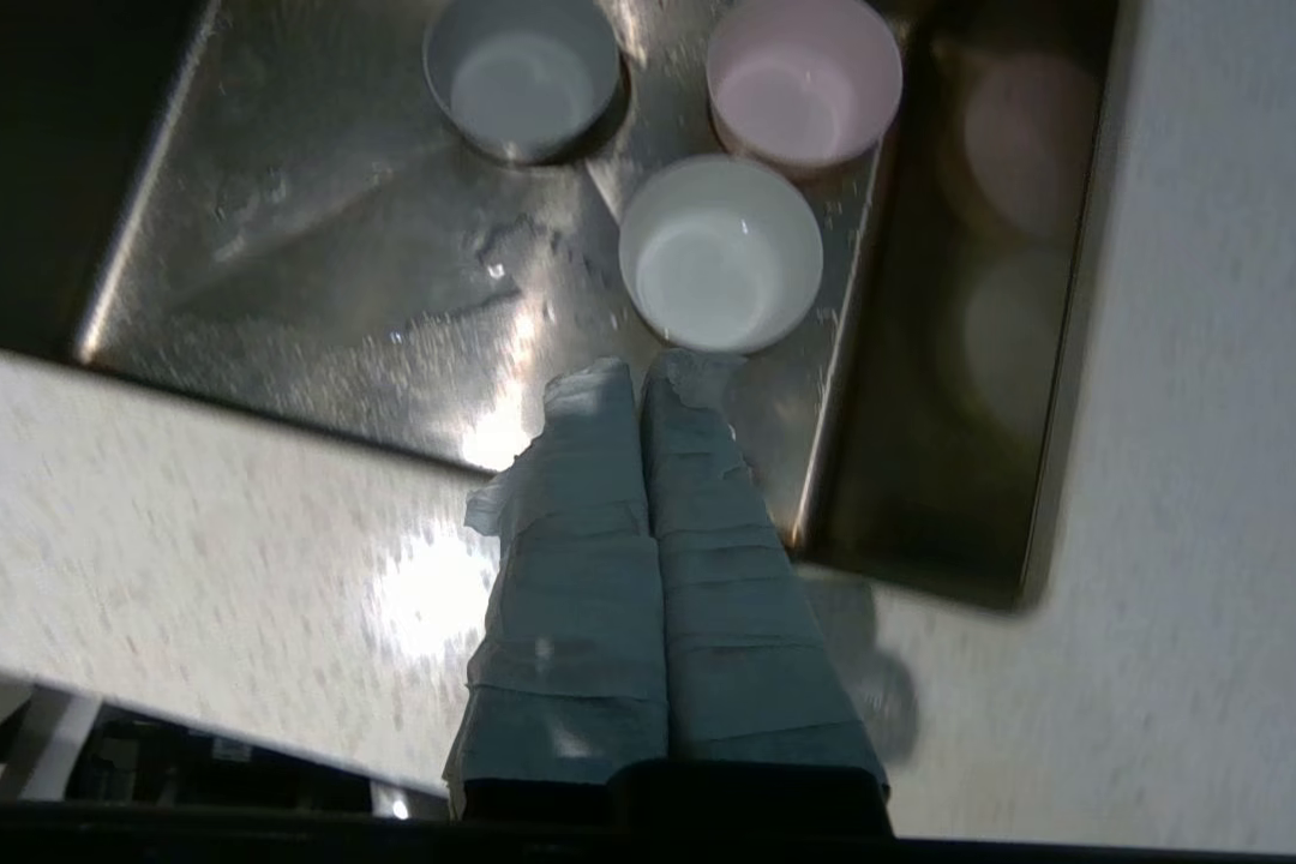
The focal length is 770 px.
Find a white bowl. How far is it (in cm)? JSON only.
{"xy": [720, 251], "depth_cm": 50.6}
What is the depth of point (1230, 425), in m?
0.266
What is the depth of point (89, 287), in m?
0.508
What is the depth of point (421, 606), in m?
0.251
